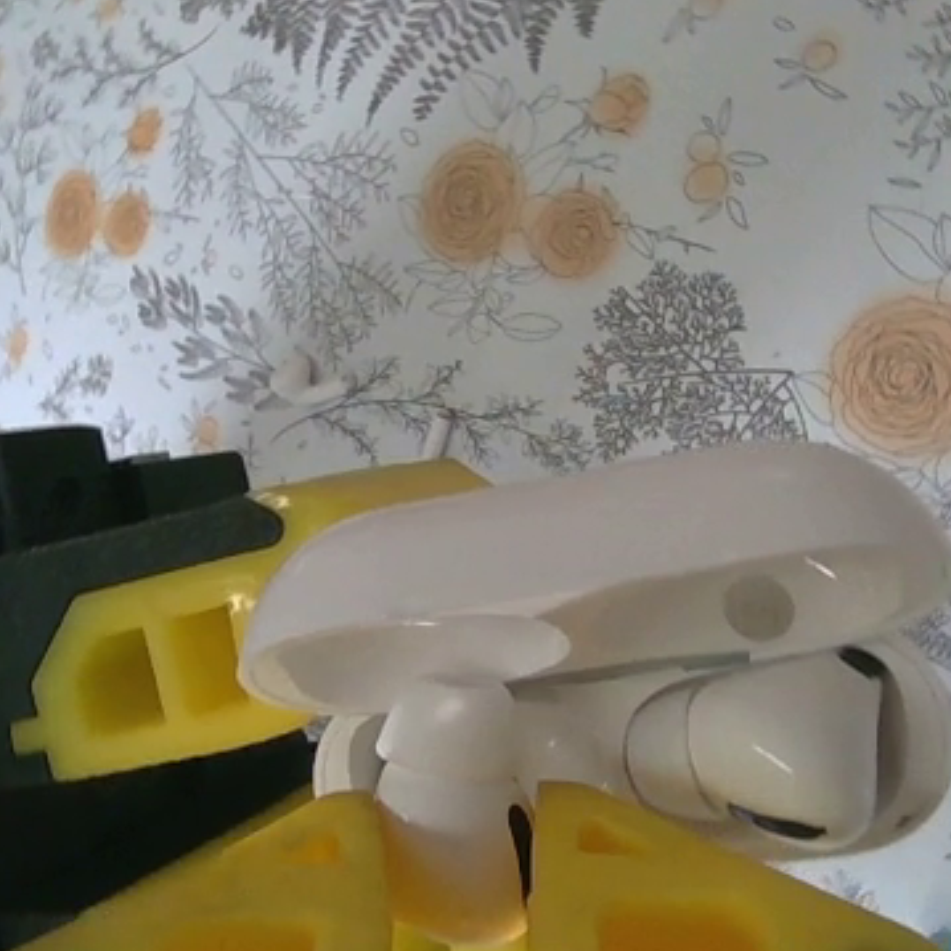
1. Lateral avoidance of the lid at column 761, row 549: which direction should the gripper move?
Left
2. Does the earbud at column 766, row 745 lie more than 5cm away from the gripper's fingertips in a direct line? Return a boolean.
False
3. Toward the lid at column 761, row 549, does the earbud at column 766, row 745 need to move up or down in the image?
Up
